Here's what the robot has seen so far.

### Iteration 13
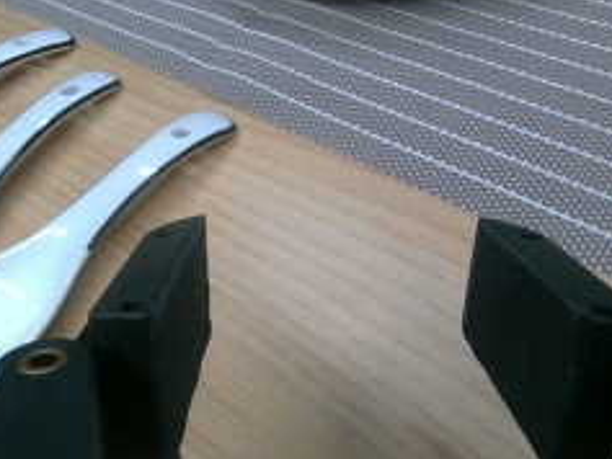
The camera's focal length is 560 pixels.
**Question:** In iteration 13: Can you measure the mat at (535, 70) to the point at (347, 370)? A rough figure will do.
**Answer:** They're about 0.13 meters apart.


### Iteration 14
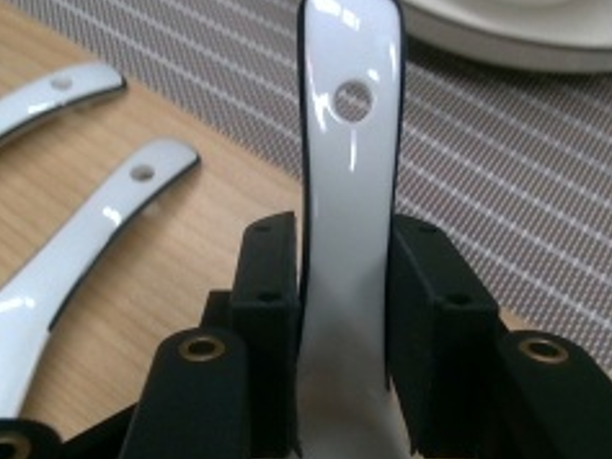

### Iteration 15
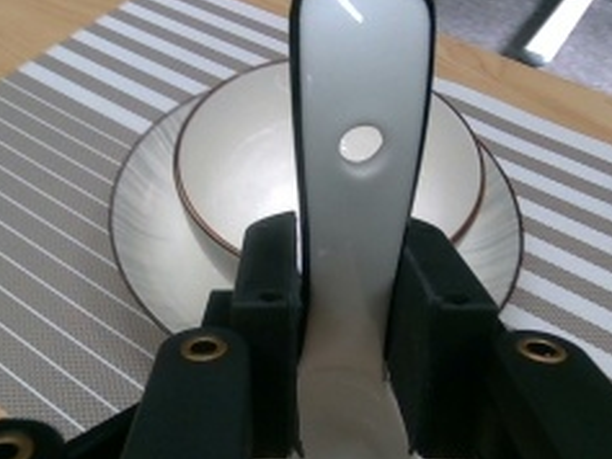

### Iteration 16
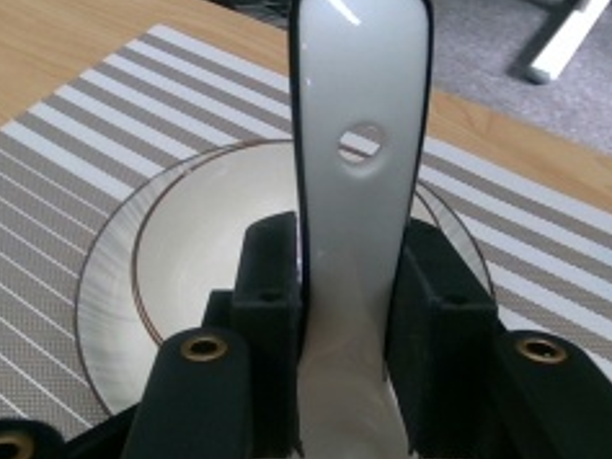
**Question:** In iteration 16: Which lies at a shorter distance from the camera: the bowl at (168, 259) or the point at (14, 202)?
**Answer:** That would be the bowl at (168, 259).

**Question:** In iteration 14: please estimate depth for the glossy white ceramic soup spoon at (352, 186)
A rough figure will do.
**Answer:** Its depth is about 0.09 meters.

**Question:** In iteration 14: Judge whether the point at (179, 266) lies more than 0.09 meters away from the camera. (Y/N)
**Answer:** Y

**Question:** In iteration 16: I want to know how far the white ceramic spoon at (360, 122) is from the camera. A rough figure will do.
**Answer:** Roughly 0.08 meters.

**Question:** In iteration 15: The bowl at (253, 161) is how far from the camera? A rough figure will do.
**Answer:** 0.23 meters, roughly.

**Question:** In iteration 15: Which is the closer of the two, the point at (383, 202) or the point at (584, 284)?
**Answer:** Going with the point at (383, 202).

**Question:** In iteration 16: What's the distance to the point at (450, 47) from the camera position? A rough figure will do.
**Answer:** It's roughly 1.48 meters from the lens.

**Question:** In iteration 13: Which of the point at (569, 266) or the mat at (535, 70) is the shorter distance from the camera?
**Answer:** The point at (569, 266) is closest.

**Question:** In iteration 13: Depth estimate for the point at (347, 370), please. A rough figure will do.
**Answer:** The depth is 0.14 meters.

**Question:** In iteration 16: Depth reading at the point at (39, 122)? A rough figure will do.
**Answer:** Somewhere near 0.35 meters.

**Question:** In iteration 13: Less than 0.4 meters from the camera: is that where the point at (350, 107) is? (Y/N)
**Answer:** Y

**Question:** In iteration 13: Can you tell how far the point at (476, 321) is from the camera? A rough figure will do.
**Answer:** 0.10 meters or so.

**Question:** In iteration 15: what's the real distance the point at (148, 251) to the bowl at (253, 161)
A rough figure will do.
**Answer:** 0.06 meters

